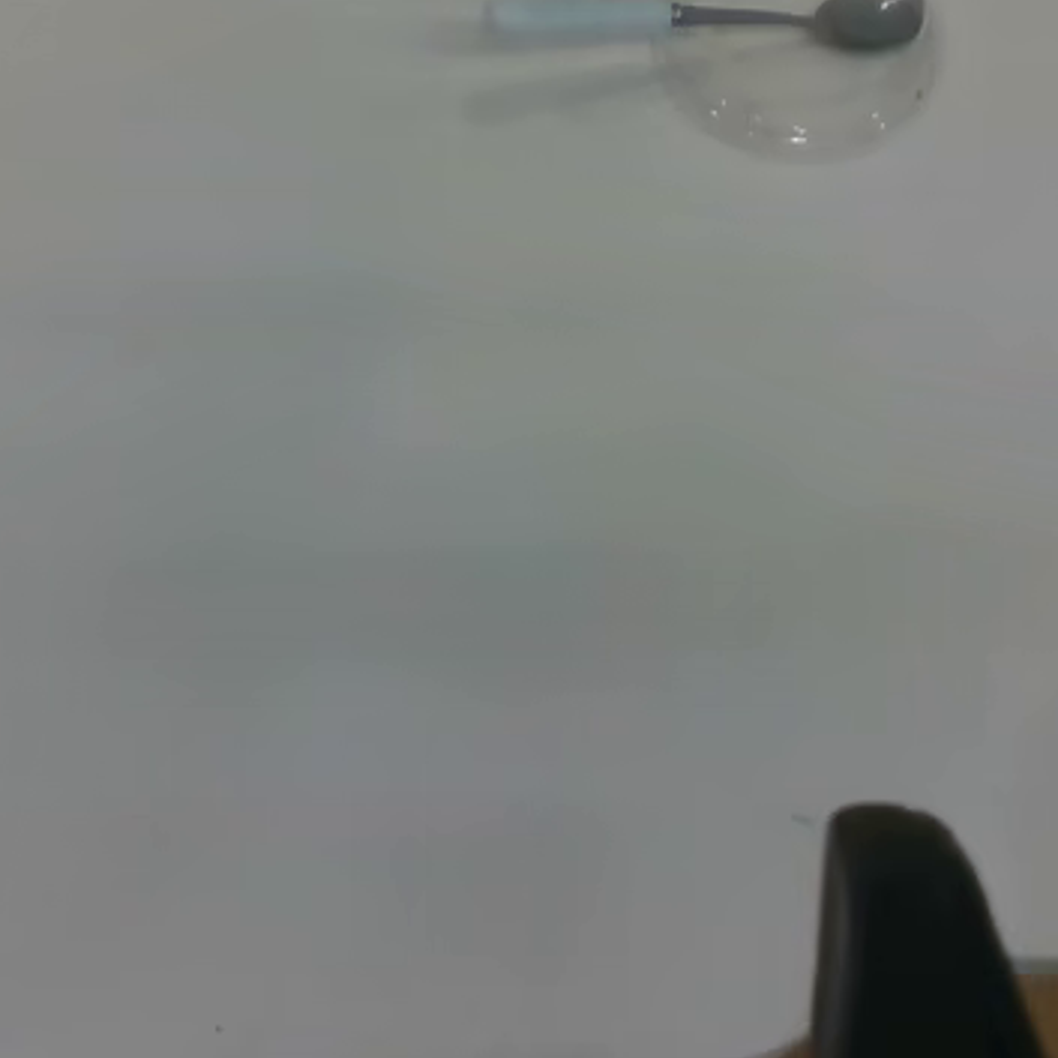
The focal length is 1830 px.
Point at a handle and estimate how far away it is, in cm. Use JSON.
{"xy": [526, 16], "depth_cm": 57.9}
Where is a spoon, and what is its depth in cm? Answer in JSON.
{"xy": [873, 16], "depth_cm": 57.9}
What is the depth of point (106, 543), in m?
0.496
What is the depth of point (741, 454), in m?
0.514
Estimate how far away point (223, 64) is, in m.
0.568
